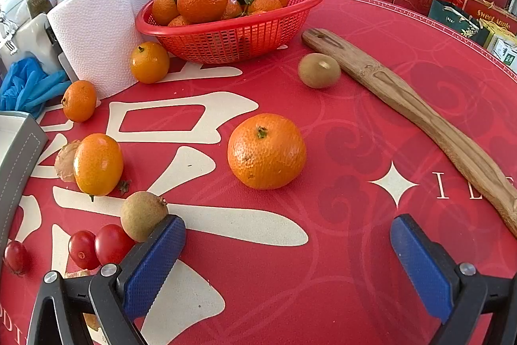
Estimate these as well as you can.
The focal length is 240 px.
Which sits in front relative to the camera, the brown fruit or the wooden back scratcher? brown fruit
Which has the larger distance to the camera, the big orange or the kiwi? kiwi
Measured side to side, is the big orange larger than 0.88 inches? yep
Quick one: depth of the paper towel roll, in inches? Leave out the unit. 5.2
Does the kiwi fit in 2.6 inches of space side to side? yep
